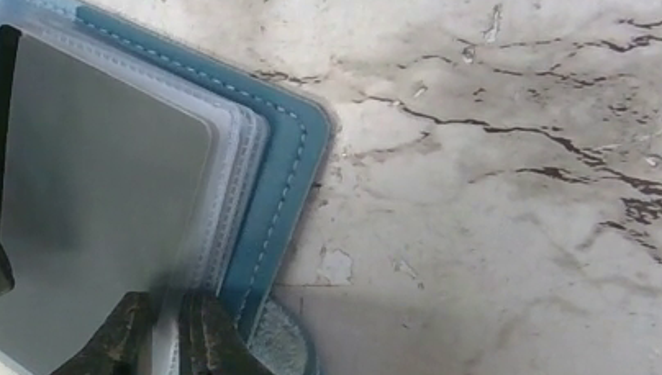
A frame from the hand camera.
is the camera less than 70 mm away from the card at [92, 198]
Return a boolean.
False
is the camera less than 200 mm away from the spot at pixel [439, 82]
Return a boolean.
True
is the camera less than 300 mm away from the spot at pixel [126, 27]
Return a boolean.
True
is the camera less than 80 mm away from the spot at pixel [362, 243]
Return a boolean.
False
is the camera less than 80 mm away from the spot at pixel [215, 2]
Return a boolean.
False
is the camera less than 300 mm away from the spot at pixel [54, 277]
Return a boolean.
True
